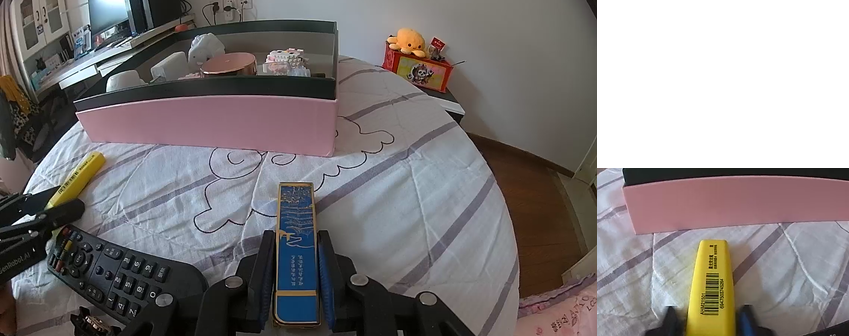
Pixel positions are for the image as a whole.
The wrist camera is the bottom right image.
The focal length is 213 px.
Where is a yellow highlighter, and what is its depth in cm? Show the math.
Location: (711, 303)
Edge pixels: (686, 319), (735, 319)
Apparent span = 735 − 686 = 49 px
True span ≈ 2.4 cm
Depth = focal length × true span ÷ apparent span = 213 × 2.4 ÷ 49 = 10.4 cm
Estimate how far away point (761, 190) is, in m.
0.149
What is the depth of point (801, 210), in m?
0.167
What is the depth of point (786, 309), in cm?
12.1
